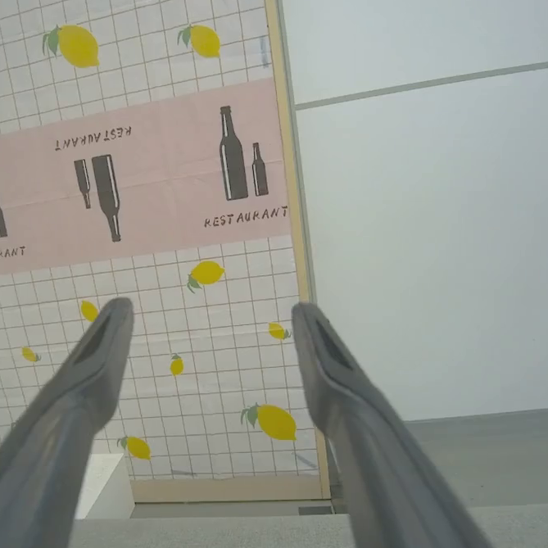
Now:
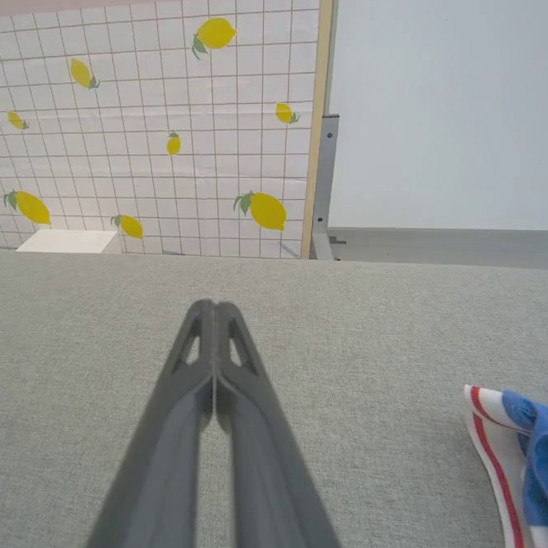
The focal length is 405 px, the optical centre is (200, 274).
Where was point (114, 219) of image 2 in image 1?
[120, 441]
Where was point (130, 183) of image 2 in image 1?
[137, 404]
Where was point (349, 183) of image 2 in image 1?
hidden
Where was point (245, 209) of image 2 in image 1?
[253, 421]
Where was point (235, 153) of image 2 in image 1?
[236, 370]
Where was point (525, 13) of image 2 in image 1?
[472, 223]
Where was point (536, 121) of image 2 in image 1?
[515, 308]
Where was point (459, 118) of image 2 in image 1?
[442, 313]
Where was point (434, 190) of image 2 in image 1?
[440, 380]
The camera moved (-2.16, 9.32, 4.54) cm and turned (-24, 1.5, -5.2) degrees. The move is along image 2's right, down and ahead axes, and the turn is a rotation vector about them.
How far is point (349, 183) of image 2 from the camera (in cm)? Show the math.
Match in image 1: hidden, so can't triangulate
Depth by eye ≈ 103.9 cm
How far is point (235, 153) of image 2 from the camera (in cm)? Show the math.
Match in image 1: (236, 370)
Lens distortion: small
Without the rotation = (236, 370) rotated by (24, -1.5, 5.2) degrees = (224, 200)
Shift in y = 200 - 153 = 47 px
Pixels from centre = 200 - 274 = -74 px
Depth = (focal length * move down - pixels from centre * move ahead) / shift = (405 * 9.32 - (-74) * 4.54) / 47 = (3774.6 - (-335.96)) / 47 = 4110.56 / 47 = 87.5 cm
